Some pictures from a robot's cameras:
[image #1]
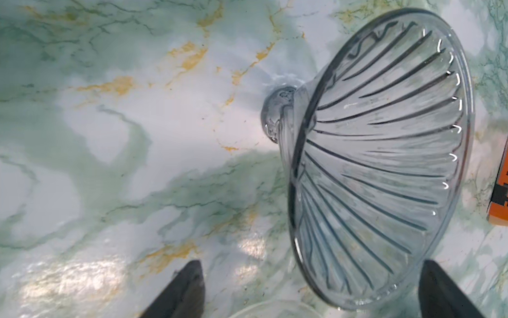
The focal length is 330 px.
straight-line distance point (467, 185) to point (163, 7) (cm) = 34.5
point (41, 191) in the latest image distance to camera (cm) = 14.8
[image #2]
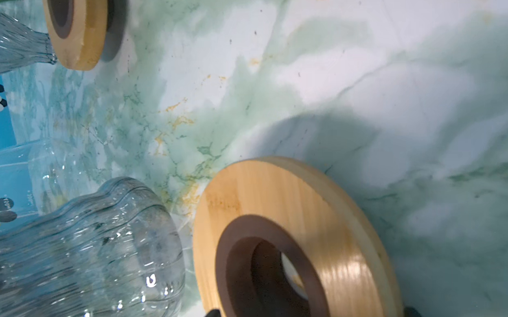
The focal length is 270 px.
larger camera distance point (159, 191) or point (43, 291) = point (159, 191)
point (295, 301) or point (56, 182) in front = point (295, 301)
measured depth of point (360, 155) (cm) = 9.6
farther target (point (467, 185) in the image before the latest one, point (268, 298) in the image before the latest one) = point (467, 185) in the image before the latest one
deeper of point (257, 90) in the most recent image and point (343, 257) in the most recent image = point (257, 90) in the most recent image
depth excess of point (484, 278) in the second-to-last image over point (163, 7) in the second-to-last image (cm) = 27.3
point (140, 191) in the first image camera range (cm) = 16.6
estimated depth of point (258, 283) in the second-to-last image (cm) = 21.9
